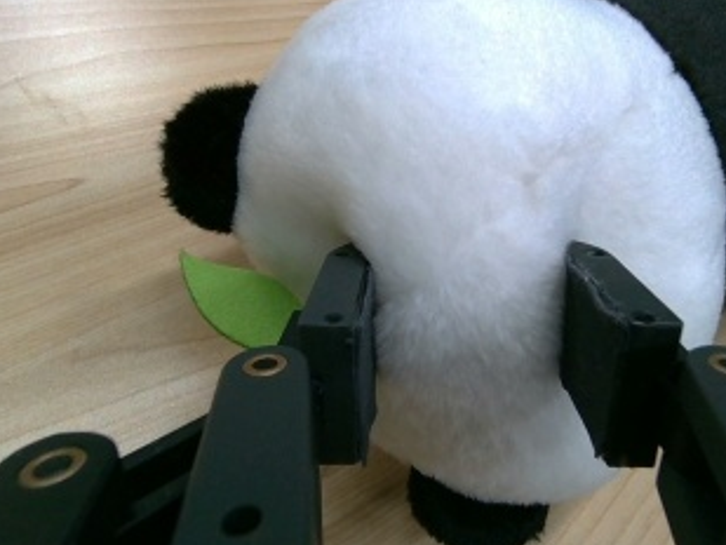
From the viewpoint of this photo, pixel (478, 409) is 92 mm away.
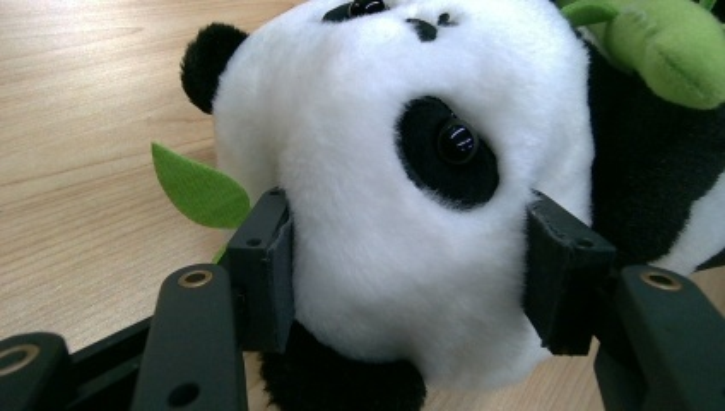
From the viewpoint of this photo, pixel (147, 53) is 181 mm away.
